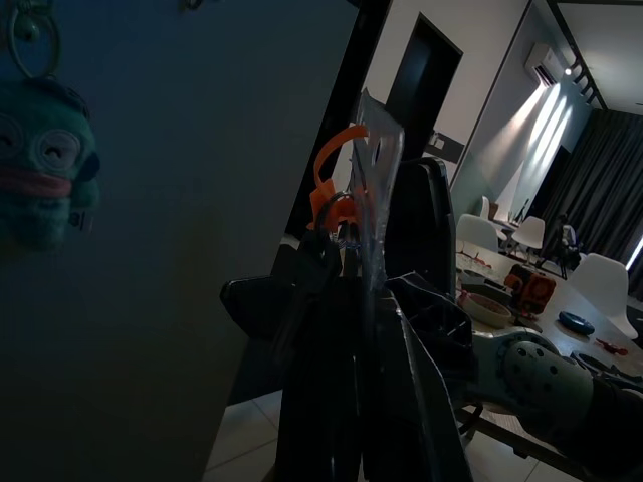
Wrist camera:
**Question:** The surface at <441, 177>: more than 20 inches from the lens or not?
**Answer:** no

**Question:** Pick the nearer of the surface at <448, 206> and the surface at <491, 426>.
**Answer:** Pretty sure it's the surface at <448, 206>.

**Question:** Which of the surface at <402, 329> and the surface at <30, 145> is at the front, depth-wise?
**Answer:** It looks like the surface at <402, 329> is nearer.

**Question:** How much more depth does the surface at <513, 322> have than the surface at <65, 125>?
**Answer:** 22.9 inches, approximately.

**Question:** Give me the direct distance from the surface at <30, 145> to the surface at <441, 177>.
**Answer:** About 8.9 inches apart.

